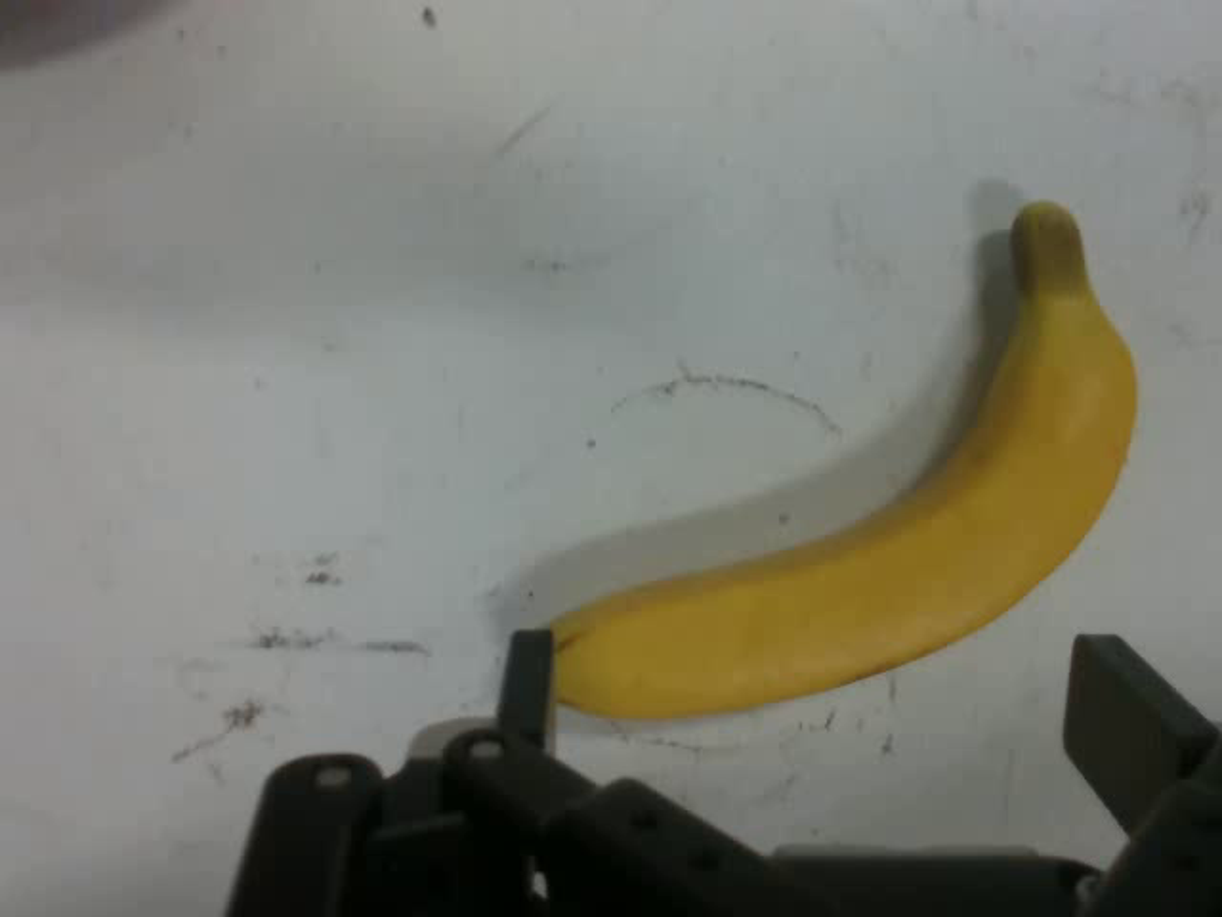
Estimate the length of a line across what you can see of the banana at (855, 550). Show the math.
Physical span ≈ 16.0 cm
Endpoints: (666, 717), (1112, 325)
Apparent span = √((1112 − 666)² + (717 − 325)²) = 594 px
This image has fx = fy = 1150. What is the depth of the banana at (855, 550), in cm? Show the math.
Depth = focal length × physical span / apparent span = 1150 × 16.0 / 594 = 31.0 cm
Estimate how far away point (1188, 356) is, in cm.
34.9
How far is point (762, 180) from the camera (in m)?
0.334
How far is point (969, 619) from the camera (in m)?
0.308
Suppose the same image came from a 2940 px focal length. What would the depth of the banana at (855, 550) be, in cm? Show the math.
Depth = focal length × physical span / apparent span = 2940 × 16.0 / 594 = 79.2 cm
